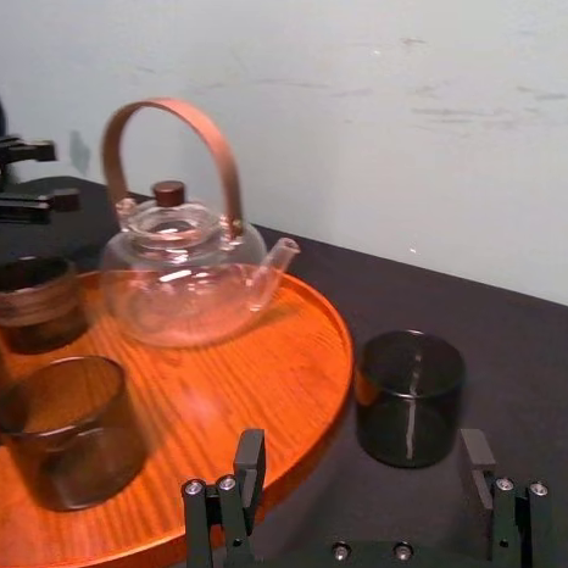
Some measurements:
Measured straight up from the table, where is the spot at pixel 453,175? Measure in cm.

10.2 cm.

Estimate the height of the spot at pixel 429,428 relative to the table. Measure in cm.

3.2 cm.

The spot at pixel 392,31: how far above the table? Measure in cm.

22.7 cm.

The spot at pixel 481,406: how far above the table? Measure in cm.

0.0 cm.

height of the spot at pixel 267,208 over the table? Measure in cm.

2.3 cm.

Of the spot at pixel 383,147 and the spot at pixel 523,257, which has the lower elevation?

The spot at pixel 523,257.

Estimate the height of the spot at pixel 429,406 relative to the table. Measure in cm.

4.8 cm.

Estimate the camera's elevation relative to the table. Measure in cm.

23.3 cm.

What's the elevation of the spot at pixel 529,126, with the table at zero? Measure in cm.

15.4 cm.

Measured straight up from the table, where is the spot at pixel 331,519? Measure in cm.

0.0 cm.

